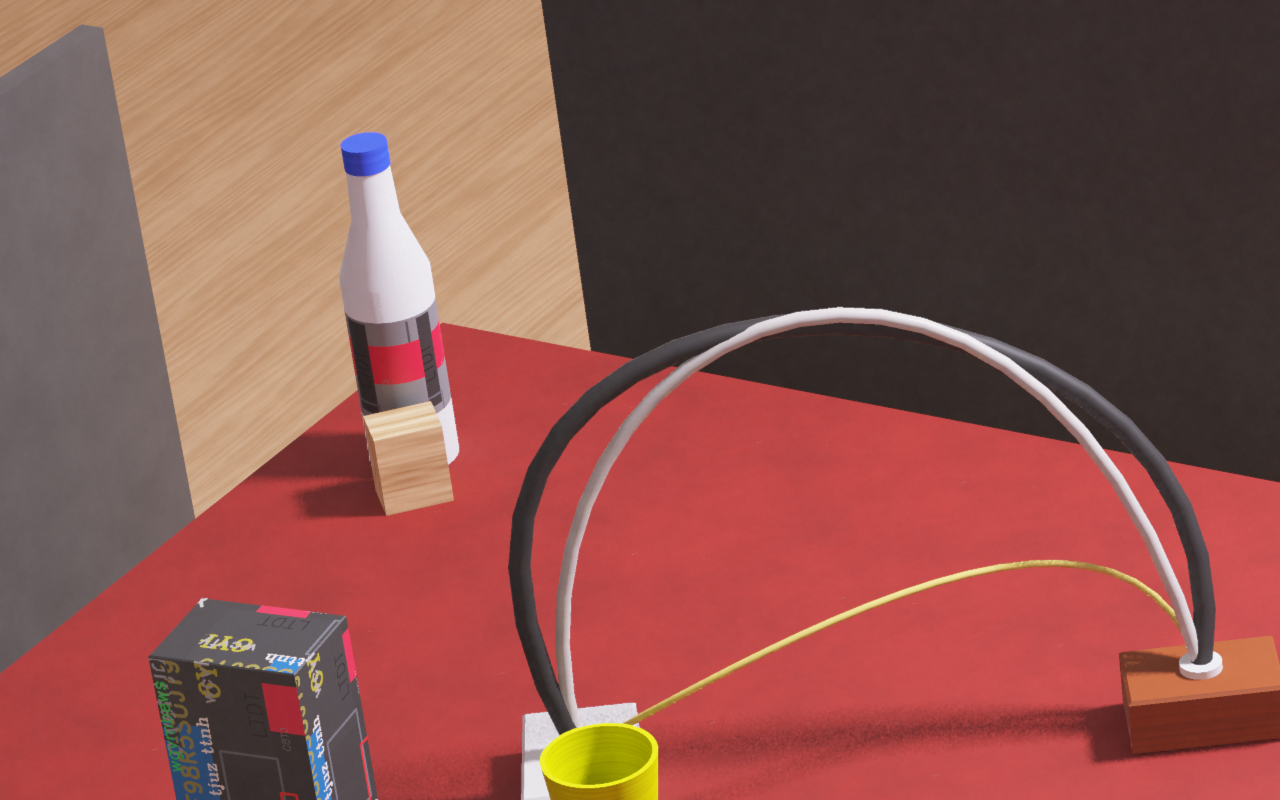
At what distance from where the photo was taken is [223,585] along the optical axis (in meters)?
3.168

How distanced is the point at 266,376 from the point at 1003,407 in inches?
67.77

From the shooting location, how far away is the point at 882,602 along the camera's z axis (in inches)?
111.61

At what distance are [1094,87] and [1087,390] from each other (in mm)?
504

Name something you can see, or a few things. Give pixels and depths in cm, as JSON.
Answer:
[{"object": "bottle", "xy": [389, 296], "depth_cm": 320.3}]

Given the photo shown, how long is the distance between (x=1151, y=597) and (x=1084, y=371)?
21.30 inches

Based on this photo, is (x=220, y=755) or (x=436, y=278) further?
(x=436, y=278)

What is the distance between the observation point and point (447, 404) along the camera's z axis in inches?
128.44

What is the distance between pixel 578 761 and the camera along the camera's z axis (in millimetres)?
2807

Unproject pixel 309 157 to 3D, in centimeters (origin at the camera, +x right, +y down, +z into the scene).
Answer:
(-36.8, -27.0, 551.4)

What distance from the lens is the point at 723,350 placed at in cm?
279.8

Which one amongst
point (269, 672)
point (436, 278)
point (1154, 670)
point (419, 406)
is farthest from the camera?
point (436, 278)

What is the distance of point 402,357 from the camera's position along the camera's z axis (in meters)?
3.224

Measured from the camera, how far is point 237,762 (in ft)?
9.000

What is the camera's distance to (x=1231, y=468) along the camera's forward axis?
337.5 cm

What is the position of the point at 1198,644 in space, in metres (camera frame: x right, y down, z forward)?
(0.323, 0.141, 2.863)

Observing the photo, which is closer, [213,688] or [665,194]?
[213,688]

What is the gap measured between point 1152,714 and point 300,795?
49.8 centimetres
